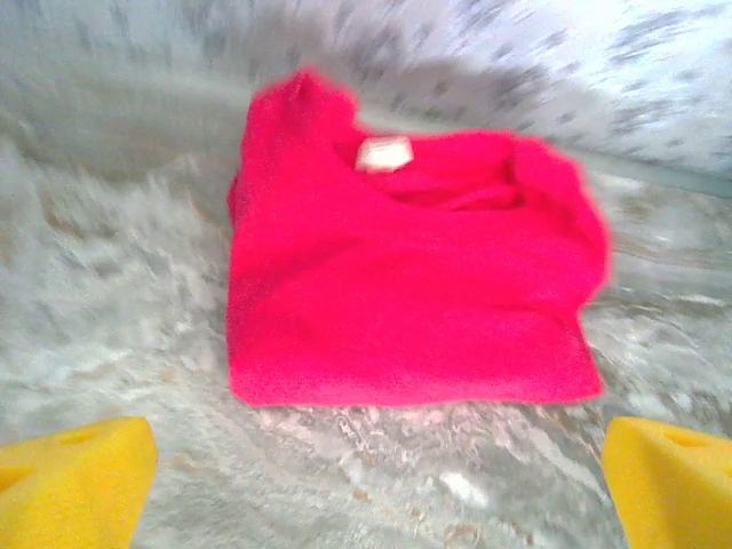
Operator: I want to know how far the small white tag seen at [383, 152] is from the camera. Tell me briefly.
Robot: Close to 268 mm.
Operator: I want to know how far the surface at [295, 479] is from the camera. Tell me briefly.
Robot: Close to 243 mm.
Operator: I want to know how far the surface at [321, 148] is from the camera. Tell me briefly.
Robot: Close to 246 mm.
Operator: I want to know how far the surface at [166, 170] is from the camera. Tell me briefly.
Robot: Close to 287 mm.
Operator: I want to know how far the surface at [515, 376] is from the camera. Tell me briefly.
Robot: Close to 252 mm.
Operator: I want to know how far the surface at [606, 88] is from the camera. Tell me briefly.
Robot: Close to 349 mm.
